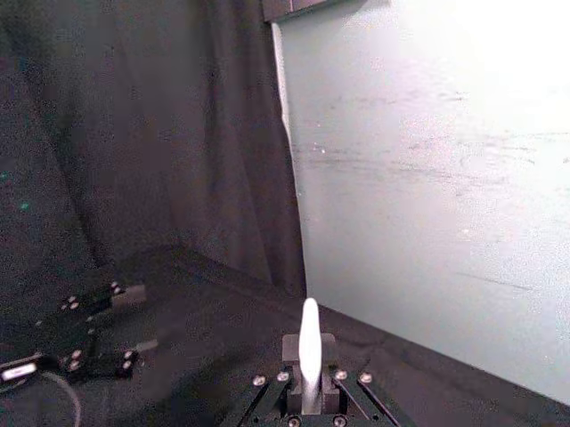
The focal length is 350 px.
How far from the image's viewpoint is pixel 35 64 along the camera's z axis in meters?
0.618

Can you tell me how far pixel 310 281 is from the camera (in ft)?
3.270

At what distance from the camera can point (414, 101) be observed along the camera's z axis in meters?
0.650

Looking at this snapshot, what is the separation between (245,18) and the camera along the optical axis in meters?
0.773

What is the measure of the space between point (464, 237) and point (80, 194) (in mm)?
766

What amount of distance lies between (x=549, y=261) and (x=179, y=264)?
679mm

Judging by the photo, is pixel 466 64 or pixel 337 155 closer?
pixel 466 64

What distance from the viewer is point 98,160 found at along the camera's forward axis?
723 mm

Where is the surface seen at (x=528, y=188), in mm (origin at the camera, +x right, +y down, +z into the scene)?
(398, -42, 566)

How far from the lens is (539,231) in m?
0.573

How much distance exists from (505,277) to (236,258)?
2.003 feet

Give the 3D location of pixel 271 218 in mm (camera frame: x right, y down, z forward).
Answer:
(-35, 12, 914)

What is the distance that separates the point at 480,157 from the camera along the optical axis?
60.1 centimetres

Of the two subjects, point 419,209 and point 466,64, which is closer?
point 466,64

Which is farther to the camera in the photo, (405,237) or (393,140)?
(405,237)

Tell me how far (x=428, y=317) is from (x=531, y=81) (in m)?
0.494

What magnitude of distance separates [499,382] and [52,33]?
857mm

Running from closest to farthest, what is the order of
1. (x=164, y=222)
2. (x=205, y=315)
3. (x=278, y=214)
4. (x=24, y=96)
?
1. (x=205, y=315)
2. (x=24, y=96)
3. (x=164, y=222)
4. (x=278, y=214)

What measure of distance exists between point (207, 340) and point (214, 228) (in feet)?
1.423

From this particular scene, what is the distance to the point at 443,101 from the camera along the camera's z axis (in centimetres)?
61.5

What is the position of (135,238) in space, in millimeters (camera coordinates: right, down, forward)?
(-346, 58, 813)

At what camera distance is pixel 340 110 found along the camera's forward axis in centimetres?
76.6

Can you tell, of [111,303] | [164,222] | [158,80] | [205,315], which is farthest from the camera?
[164,222]
